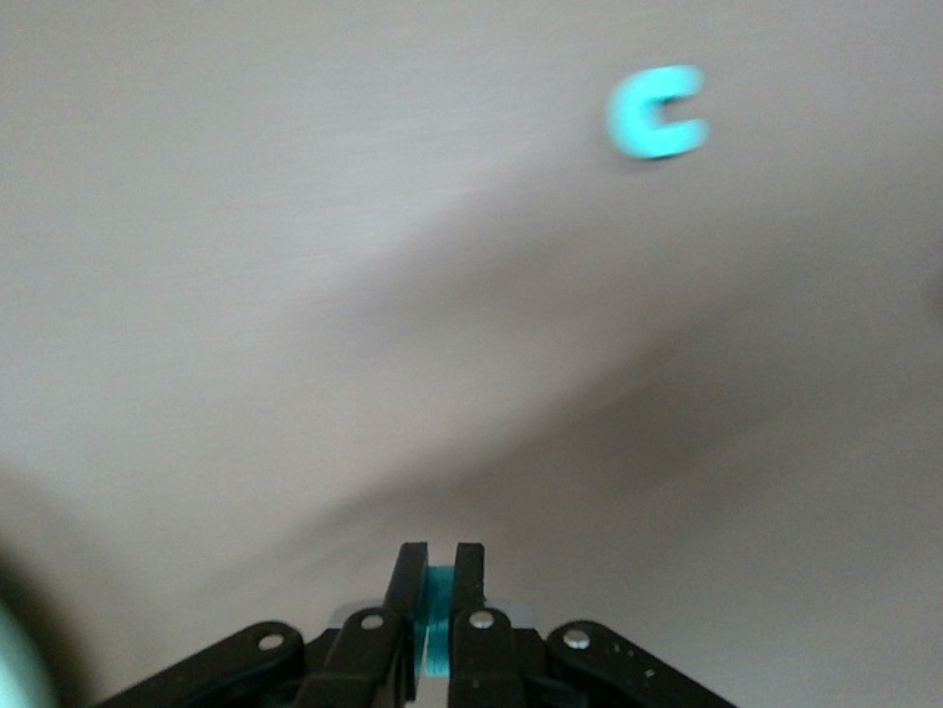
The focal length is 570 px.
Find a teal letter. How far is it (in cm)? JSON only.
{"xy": [640, 133], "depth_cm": 16.6}
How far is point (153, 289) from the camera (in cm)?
18.8
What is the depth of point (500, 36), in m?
0.17
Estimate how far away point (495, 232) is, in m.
0.18
